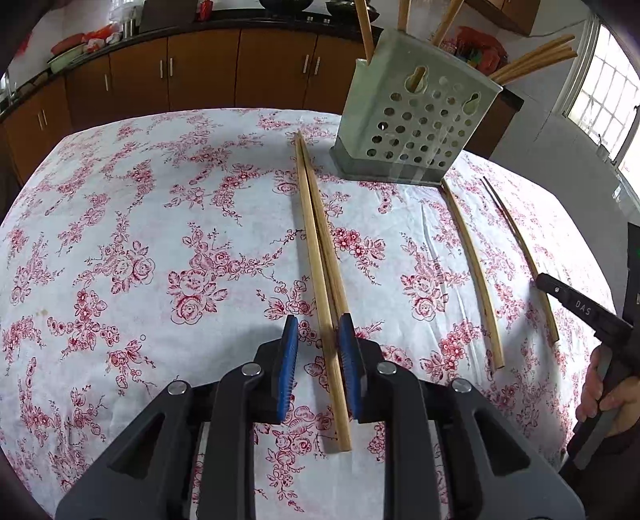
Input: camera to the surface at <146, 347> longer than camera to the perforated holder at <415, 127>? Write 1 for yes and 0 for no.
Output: 0
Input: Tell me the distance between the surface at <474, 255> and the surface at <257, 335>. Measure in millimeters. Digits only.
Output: 191
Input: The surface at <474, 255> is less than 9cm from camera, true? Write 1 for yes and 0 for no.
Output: 0
